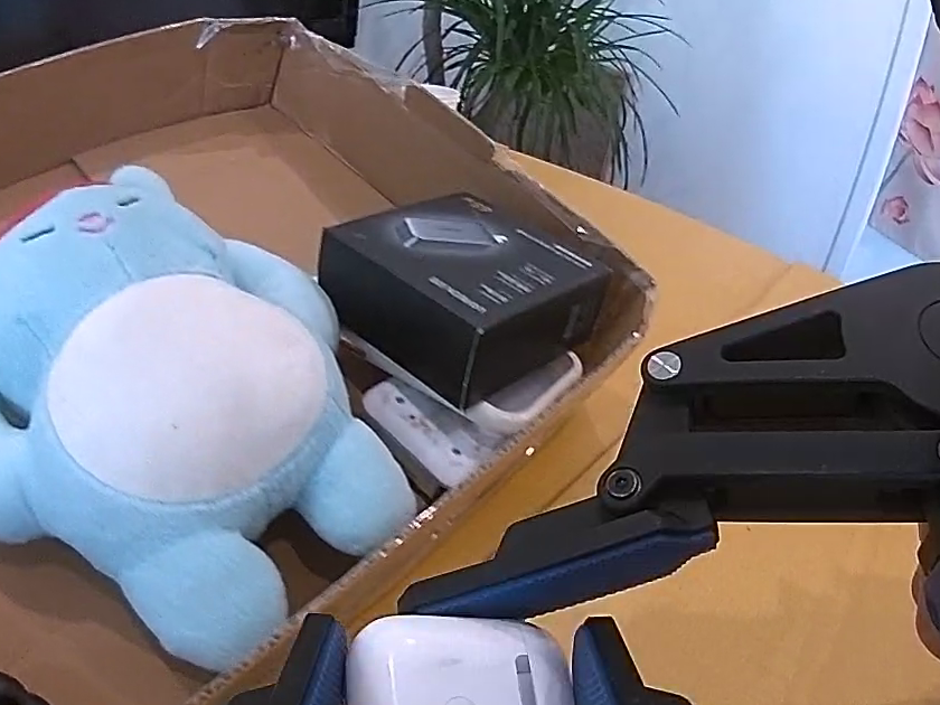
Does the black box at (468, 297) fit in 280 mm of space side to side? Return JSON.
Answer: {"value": true}
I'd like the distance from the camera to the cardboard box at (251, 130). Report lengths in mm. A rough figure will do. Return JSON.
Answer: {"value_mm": 443}
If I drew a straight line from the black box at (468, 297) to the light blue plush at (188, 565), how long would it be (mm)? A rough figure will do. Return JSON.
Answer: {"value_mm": 150}
